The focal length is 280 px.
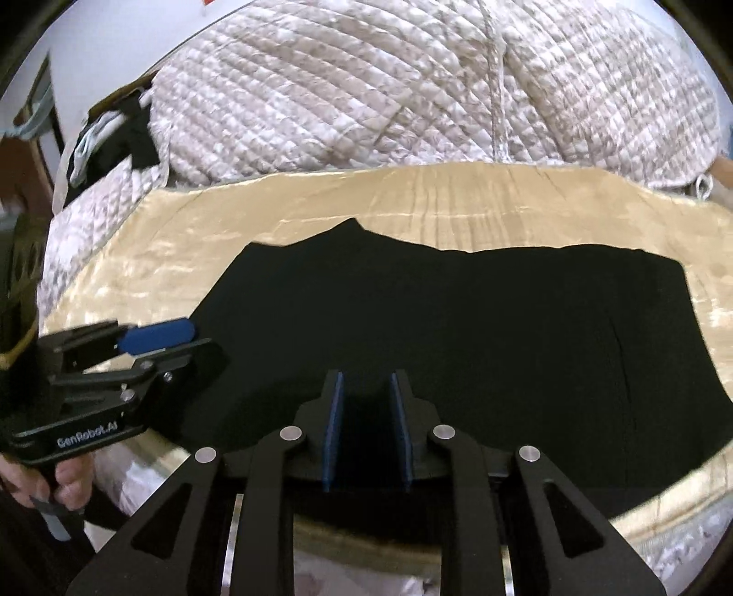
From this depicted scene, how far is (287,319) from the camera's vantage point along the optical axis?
0.19 metres

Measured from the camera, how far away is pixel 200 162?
0.52 meters

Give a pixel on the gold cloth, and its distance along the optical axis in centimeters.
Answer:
(458, 197), 29.6 centimeters

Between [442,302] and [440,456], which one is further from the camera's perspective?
[442,302]

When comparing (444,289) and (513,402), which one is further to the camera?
(444,289)

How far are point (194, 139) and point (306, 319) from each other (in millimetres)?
623

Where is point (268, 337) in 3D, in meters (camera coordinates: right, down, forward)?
(-0.064, 0.020, 0.179)

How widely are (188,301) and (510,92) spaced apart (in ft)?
1.79

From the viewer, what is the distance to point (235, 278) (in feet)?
0.77

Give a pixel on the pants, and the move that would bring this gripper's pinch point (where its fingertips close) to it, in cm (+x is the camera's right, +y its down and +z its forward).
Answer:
(435, 321), offset (4.1, -2.8, 3.5)

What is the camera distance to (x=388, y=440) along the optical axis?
0.12 meters

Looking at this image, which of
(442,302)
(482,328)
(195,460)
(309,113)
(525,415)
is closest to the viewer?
(195,460)

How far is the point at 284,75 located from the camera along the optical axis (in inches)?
15.58

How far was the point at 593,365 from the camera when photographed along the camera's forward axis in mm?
110

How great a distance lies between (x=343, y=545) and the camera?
0.314ft

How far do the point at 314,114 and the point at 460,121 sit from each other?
26.4 centimetres

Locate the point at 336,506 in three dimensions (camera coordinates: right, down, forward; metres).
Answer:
(-0.013, 0.091, 0.104)

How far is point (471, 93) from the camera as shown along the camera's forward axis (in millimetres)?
340

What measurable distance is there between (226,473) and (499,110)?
539mm
